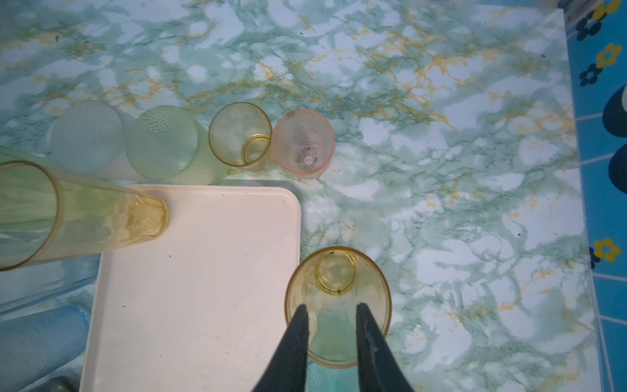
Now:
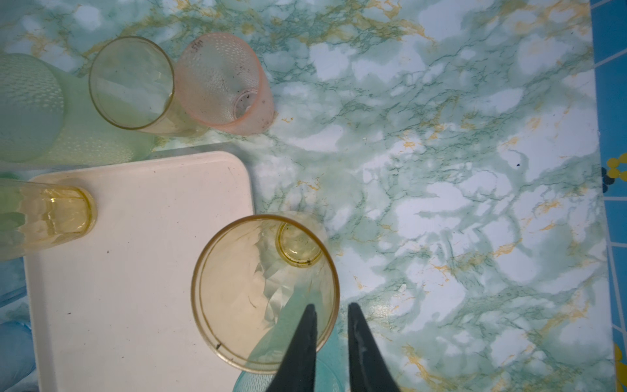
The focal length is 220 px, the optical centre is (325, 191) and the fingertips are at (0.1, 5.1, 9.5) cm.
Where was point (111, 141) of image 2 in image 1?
[209, 171]
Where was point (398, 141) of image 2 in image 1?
[422, 200]
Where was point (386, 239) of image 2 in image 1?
[406, 281]
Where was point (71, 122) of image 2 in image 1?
[198, 157]
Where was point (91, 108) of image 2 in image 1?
[207, 147]
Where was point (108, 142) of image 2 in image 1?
[207, 171]
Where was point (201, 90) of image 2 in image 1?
[281, 143]
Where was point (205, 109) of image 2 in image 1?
[281, 157]
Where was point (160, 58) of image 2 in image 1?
[262, 119]
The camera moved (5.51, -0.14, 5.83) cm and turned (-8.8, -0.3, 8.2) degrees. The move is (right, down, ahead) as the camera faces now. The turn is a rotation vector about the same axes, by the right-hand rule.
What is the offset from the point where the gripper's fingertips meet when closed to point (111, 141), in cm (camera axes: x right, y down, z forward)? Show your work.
In image 1: (209, 171)
Lens distortion: small
With the camera's turn undone = (209, 171) rotated by (8.8, 0.3, -8.2) degrees = (204, 154)
Disparity in x = 204 - 111 = 93 px
Pixels from centre = 204 - 325 = -121 px
Depth = (focal length × move right - pixels from centre × move ahead) / disparity = (220 × 5.51 - (-121) × 5.83) / 93 = (1212.2 - (-705.43)) / 93 = 1917.63 / 93 = 20.6 cm
Right of the camera ≈ -20.1 cm
Down from the camera ≈ -4.3 cm
Offset = (right, down, depth) - fingertips = (-20.1, -4.3, 20.6) - (0.1, 5.1, 9.5) = (-20.2, -9.4, 11.1) cm
Is that point where the fingertips would close? no
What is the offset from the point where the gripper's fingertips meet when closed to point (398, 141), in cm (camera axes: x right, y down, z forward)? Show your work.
In image 1: (422, 200)
Lens distortion: small
With the camera's turn undone = (422, 200) rotated by (8.8, 0.3, -8.2) degrees = (422, 152)
Disparity in x = 422 - 398 = 24 px
Pixels from centre = 422 - 325 = 97 px
Depth = (focal length × move right - pixels from centre × move ahead) / disparity = (220 × 5.51 - 97 × 5.83) / 24 = (1212.2 - 565.51) / 24 = 646.69 / 24 = 26.9 cm
Right of the camera ≈ 8.9 cm
Down from the camera ≈ -5.7 cm
Offset = (right, down, depth) - fingertips = (8.9, -5.7, 26.9) - (0.1, 5.1, 9.5) = (8.8, -10.8, 17.4) cm
Is that point where the fingertips would close? no
